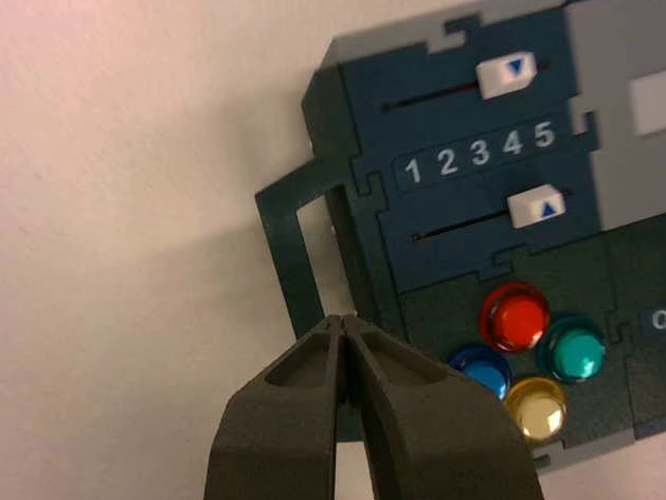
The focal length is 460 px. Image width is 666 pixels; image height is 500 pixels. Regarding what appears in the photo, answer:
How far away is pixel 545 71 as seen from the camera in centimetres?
22.1

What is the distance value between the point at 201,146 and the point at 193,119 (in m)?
0.017

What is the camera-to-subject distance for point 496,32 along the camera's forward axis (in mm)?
218

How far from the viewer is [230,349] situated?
0.995 feet

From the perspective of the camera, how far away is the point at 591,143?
228mm

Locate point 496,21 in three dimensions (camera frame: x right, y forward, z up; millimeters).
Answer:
(76, 217, 107)

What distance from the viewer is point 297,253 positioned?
22.4cm

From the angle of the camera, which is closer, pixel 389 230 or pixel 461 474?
pixel 461 474

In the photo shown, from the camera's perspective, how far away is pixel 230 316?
30.1cm

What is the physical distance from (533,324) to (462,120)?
10.4 centimetres

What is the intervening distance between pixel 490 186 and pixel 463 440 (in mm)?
176

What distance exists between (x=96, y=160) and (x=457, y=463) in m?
0.279

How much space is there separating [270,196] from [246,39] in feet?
0.389

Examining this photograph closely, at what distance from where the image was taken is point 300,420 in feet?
0.249

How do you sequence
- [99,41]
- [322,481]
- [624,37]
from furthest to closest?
[99,41] → [624,37] → [322,481]

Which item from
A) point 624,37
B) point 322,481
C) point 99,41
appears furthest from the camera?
point 99,41

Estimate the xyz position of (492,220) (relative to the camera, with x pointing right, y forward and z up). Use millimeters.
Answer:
(78, 230, 14)

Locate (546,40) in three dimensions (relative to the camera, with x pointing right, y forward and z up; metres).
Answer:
(0.100, 0.218, 0.098)

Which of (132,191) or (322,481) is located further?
(132,191)

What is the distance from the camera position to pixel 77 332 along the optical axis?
28.9 centimetres

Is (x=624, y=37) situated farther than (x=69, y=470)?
No

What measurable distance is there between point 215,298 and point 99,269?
7.6cm

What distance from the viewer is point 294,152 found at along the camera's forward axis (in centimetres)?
29.1
